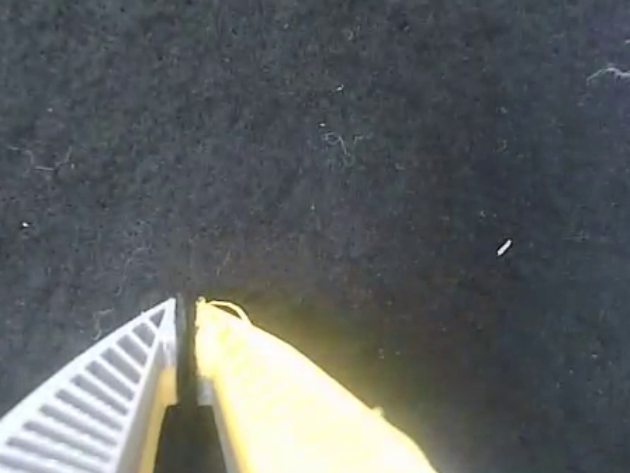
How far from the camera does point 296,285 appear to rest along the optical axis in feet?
0.48

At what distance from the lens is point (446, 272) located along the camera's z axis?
153 mm

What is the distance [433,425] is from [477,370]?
0.053ft

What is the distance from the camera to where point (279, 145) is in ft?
0.48

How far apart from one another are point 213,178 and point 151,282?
0.03 meters

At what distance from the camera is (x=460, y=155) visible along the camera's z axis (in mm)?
155

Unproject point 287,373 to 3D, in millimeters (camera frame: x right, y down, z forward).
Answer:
(-5, 23, 109)

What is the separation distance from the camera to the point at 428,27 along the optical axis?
0.15m

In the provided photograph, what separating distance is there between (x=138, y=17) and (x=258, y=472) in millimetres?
103

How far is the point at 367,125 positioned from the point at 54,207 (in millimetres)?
74

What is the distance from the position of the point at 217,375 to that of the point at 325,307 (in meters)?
0.04

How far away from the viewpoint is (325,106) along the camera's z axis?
0.15 meters

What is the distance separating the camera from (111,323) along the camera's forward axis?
13.8cm

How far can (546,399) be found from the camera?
0.515ft

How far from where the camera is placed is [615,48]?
0.16 metres

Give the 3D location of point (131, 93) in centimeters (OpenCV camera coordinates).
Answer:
(-4.1, -3.2, 14.0)

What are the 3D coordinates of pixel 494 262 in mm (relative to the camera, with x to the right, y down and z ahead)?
(42, 6, 156)
